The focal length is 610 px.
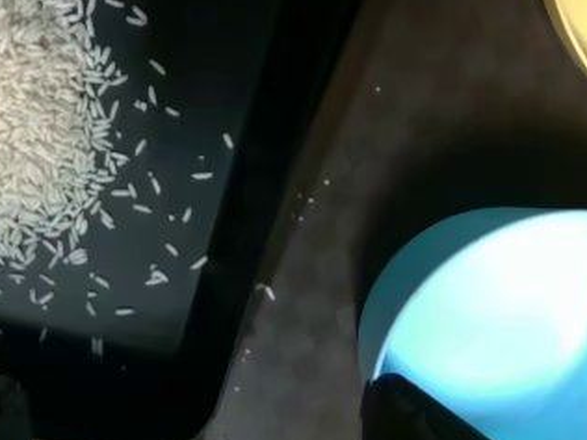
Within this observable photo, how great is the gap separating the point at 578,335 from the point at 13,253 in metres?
0.223

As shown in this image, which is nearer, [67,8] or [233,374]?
[67,8]

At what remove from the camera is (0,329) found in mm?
212

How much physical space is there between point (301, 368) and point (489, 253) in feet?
0.279

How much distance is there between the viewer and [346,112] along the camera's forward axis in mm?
220

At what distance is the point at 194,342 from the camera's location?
227mm

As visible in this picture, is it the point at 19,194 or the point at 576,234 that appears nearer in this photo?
the point at 19,194

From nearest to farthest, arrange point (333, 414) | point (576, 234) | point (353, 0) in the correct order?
point (353, 0) < point (576, 234) < point (333, 414)

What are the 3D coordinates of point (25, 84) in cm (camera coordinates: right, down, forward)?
(-8.7, -4.4, 18.2)

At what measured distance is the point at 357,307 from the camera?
24.4cm

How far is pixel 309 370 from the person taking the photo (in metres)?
0.246

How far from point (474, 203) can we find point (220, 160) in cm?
9.9

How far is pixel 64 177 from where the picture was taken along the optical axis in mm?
201

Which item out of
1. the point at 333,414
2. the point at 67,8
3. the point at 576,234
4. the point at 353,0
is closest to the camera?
the point at 67,8

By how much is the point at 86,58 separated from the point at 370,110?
10.2 centimetres

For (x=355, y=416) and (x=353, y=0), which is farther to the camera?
(x=355, y=416)

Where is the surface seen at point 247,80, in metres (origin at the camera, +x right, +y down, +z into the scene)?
(-0.016, -0.048, 0.209)

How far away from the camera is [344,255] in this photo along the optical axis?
23.6 centimetres

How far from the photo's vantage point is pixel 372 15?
8.37 inches

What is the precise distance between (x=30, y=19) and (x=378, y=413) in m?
0.161

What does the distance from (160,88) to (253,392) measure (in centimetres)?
12.5

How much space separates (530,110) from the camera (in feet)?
0.778

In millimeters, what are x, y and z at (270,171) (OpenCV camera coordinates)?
(-9, -17, 208)
